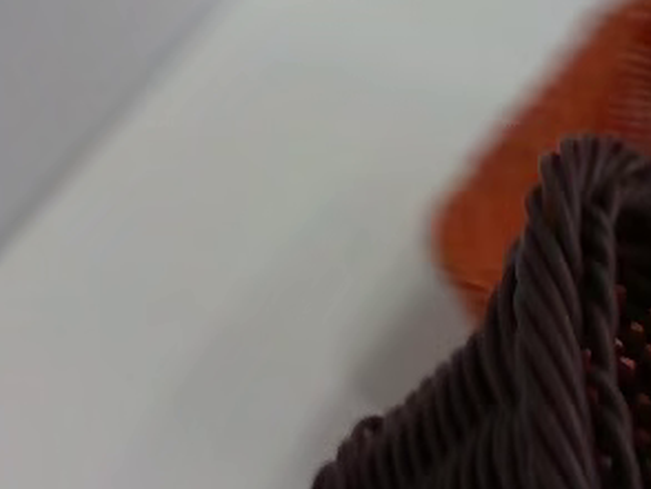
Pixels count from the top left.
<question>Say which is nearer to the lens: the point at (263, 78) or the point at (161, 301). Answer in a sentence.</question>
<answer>The point at (161, 301) is closer.</answer>
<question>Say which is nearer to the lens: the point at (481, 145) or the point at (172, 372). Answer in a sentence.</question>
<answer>The point at (172, 372) is closer.</answer>
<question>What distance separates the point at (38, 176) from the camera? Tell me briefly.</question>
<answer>About 63.2 cm from the camera.</answer>
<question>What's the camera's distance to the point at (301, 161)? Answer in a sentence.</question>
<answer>The point at (301, 161) sits about 65.2 cm away.</answer>
